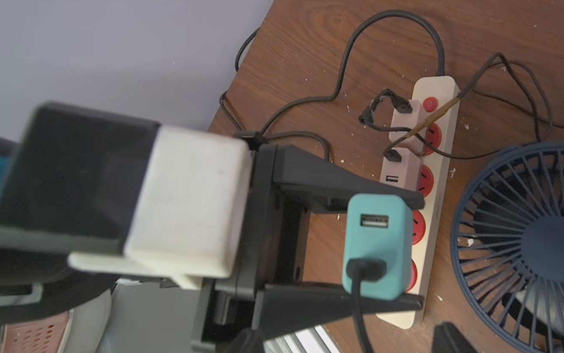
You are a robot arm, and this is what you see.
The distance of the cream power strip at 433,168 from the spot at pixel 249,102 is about 37.3 centimetres.
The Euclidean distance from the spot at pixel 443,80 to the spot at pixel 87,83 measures 52.6 centimetres.
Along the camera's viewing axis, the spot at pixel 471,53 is 28.4 centimetres out.
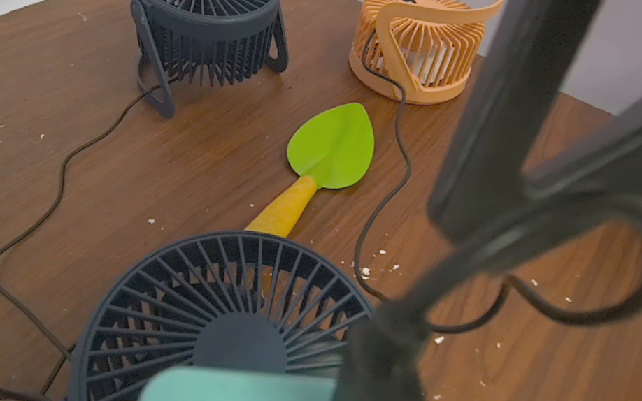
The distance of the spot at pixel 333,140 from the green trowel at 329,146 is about 0.8 centimetres.
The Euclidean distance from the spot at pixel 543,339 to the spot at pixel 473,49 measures 26.6 centimetres.
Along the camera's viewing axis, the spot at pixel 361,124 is 43.8 centimetres out.
